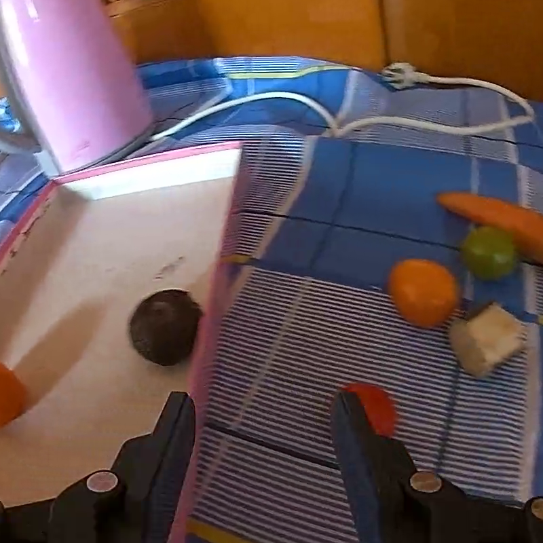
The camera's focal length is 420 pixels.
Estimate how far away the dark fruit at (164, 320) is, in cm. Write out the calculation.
True size ~ 4.1 cm
Endpoints: (154, 364), (173, 288)
Size in pixels = sqrt((173 - 154)**2 + (364 - 288)**2) = 78 px
Distance = focal length * true size / size in pixels = 420 * 4.1 / 78 = 22.1 cm
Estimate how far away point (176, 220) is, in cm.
30.5
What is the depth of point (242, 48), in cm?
47.0
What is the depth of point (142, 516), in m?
0.070
